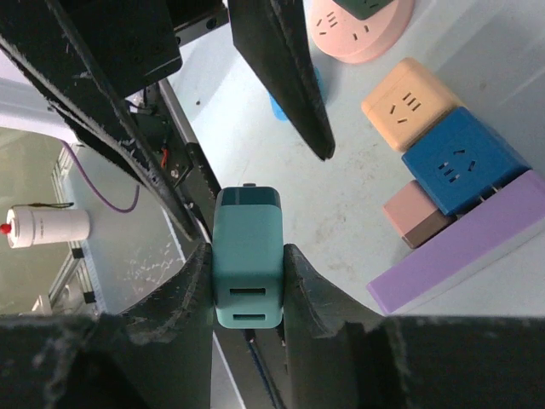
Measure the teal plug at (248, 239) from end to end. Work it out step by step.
Physical span ≈ 5.6 cm
Edge pixels: (248, 185), (248, 328)
Span in the image = 328 - 185 = 143 px
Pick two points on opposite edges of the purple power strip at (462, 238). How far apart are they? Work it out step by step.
Physical span ≈ 3.0 cm
Edge pixels: (453, 224), (476, 259)
Span in the image = sqrt((476 - 453)^2 + (259 - 224)^2) = 42 px
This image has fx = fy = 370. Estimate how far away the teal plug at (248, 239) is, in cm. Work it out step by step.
Depth = focal length * physical span / span in the image = 370 * 5.6 / 143 = 14.5 cm
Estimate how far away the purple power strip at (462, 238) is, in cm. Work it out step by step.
Depth = focal length * physical span / span in the image = 370 * 3.0 / 42 = 26.4 cm
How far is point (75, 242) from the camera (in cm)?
92.8
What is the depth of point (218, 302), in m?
0.131
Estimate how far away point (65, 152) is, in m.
1.007
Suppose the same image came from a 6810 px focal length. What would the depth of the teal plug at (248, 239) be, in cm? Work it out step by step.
Depth = focal length * physical span / span in the image = 6810 * 5.6 / 143 = 266.7 cm
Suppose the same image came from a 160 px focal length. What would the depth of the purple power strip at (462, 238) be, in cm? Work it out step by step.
Depth = focal length * physical span / span in the image = 160 * 3.0 / 42 = 11.4 cm
